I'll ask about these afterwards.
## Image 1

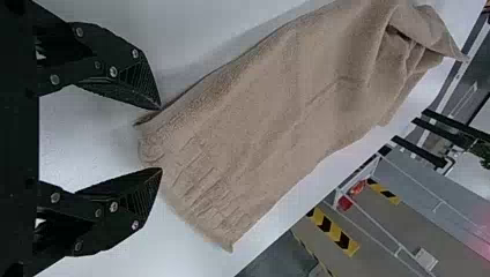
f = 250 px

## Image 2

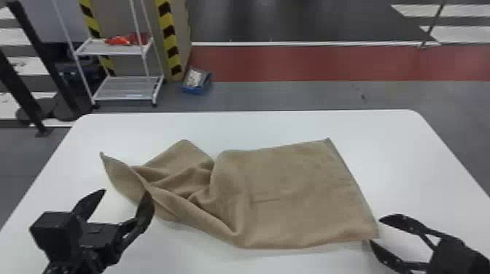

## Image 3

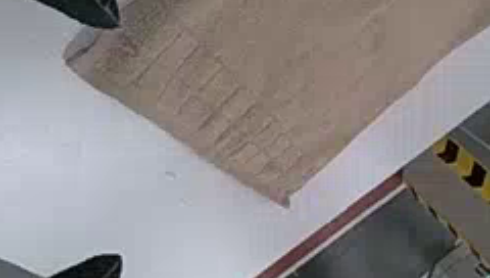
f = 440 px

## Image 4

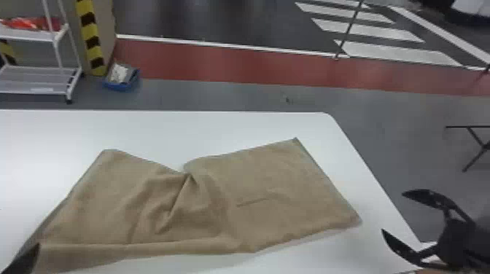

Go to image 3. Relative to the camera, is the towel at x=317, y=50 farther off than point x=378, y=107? No.
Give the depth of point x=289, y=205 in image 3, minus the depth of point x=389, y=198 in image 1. -171.5 centimeters.
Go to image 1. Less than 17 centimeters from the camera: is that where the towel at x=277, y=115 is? No.
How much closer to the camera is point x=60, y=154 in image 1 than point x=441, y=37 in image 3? 28.3 centimeters.
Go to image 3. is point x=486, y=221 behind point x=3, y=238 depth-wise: Yes.
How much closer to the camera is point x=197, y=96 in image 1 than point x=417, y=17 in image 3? 19.4 centimeters.
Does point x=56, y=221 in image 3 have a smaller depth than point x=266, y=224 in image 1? Yes.
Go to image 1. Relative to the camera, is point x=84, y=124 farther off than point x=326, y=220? No.
